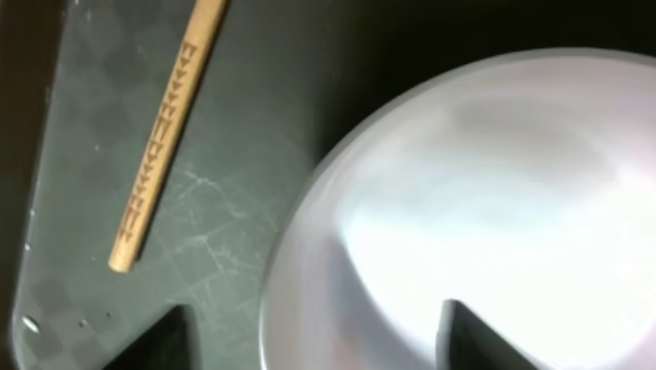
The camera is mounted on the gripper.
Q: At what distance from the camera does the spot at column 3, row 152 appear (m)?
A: Around 0.150 m
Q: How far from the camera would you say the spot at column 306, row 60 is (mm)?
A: Around 142 mm
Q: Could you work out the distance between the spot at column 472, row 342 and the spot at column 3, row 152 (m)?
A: Around 0.144 m
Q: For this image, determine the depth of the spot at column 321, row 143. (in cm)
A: Around 14.7 cm
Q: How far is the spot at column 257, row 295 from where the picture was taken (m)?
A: Around 0.160 m
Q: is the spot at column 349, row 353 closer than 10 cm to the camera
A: No
